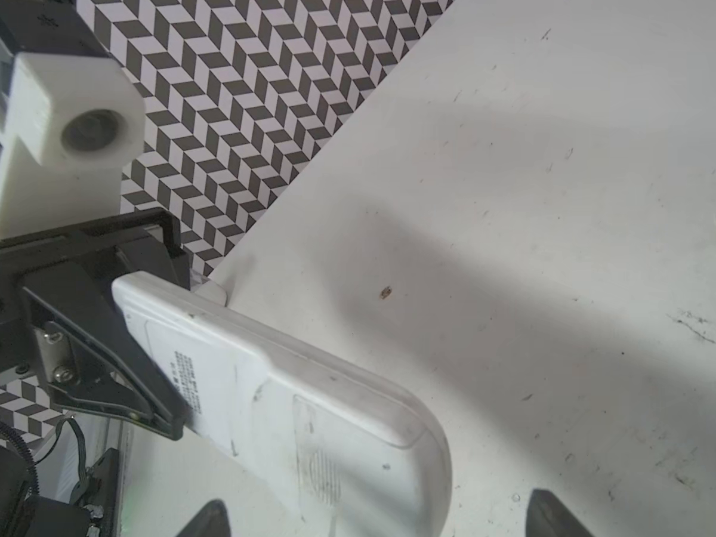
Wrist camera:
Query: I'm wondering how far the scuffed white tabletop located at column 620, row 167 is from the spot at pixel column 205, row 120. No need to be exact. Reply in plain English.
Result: Roughly 53 cm.
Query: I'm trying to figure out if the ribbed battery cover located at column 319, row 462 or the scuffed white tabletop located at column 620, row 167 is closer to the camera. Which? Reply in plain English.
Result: It's the ribbed battery cover.
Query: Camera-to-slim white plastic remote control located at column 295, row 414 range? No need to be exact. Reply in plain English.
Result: The camera is 11 cm from the slim white plastic remote control located at column 295, row 414.
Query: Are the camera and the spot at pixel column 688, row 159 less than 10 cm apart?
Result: No
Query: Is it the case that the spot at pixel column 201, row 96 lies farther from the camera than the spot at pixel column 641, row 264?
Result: Yes
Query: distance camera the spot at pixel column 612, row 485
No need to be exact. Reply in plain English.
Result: Roughly 16 cm.
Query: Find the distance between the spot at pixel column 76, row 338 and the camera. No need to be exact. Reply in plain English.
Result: It's about 16 cm away.
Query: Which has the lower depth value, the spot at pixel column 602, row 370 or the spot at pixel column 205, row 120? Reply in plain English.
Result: The spot at pixel column 602, row 370 is closer.
